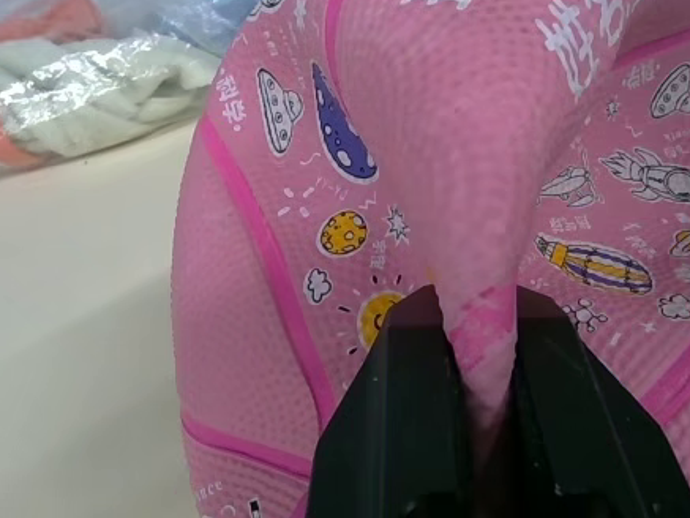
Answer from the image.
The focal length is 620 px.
Ranking the surface at (176,37) and the surface at (190,360) by distance from the camera, which comes out farther?
the surface at (176,37)
What is the depth value of the surface at (449,62)?
3.1 inches
camera to the surface at (332,251) distance pls
5.1 inches
Is the surface at (583,101) or the surface at (660,277) the nearer one?
the surface at (583,101)
Looking at this photo, what's the depth of the surface at (67,19)?
19.2 inches
